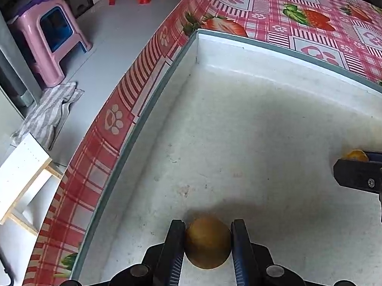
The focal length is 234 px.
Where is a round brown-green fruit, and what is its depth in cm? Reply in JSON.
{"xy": [208, 242], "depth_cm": 10.4}
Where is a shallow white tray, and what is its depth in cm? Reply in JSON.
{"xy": [281, 120], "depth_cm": 17.3}
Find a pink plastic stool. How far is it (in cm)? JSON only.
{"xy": [53, 33], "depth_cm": 88.7}
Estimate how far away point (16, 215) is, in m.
0.57
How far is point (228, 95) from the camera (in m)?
0.18
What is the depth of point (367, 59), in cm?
24.3
